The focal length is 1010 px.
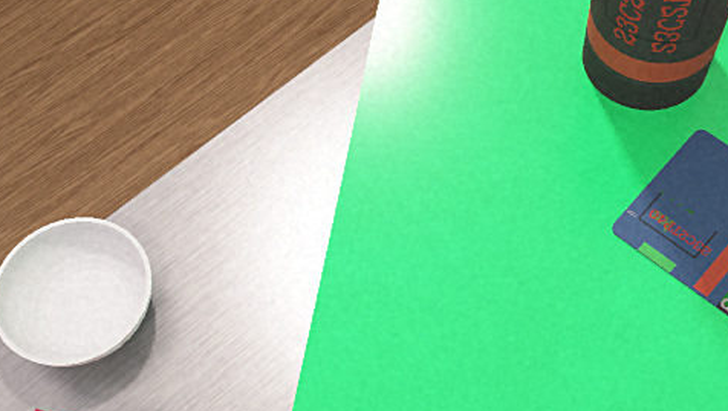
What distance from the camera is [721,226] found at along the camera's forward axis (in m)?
0.340

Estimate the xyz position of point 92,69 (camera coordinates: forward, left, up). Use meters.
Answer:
(1.947, 0.504, 0.252)

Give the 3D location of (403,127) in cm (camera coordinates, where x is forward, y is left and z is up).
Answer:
(37.1, -1.4, 2.8)

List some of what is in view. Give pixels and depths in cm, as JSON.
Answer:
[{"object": "bowl", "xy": [71, 292], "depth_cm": 70.1}]

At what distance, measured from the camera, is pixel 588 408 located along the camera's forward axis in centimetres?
31.6

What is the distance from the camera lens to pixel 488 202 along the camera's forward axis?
13.93 inches

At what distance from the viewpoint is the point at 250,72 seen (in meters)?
1.913

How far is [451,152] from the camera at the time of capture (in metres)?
0.365

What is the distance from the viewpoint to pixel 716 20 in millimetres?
326

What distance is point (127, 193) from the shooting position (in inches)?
71.45

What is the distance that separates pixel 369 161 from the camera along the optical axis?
366mm
